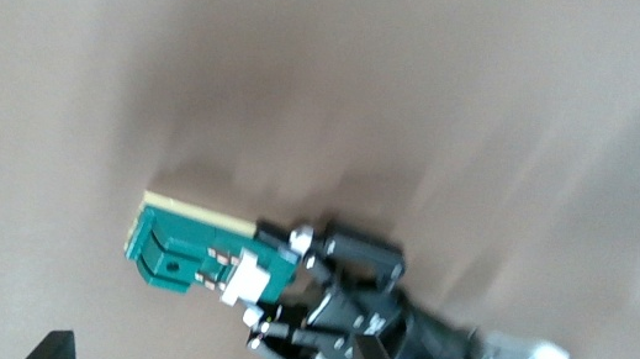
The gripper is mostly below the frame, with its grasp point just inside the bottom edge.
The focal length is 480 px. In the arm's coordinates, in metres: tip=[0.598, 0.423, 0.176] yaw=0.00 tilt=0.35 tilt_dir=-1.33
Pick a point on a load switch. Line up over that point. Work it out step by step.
Load switch: pixel (191, 247)
Where the gripper would land: (207, 141)
Gap right in the picture ≈ -0.014 m
Gap up in the picture ≈ -0.055 m
Picture right, in the arm's axes = (cos(yaw), sin(yaw)) = (cos(0.00), sin(0.00)) = (1.000, 0.000)
Picture up, in the arm's axes = (-sin(yaw), cos(yaw)) = (0.000, 1.000)
Move = gap right * picture right + gap up * picture up = -0.014 * (1.000, 0.000) + (-0.055) * (0.000, 1.000) = (-0.014, -0.055) m
Goal = tip + move = (0.598, 0.423) + (-0.014, -0.055) = (0.584, 0.368) m
Distance to move = sqrt((-0.014)^2 + (-0.055)^2) = 0.057 m
Lined up already (within 0.02 m)? 0.057 >= 0.02, so no
